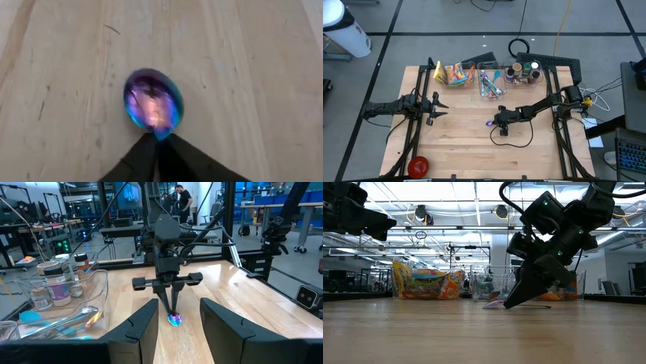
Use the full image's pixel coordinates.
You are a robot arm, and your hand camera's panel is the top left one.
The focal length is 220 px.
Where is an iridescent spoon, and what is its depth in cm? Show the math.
Pixel: (153, 106)
Endpoints: (125, 83), (180, 120)
Span in pixels = √((180 - 125)² + (120 - 83)²) = 66 px
Actual span ≈ 2.9 cm
Distance = focal length · actual span / span in pixels = 220 · 2.9 / 66 = 9.7 cm
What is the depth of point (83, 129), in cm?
9.8
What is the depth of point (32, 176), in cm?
9.0
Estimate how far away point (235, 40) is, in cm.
11.7
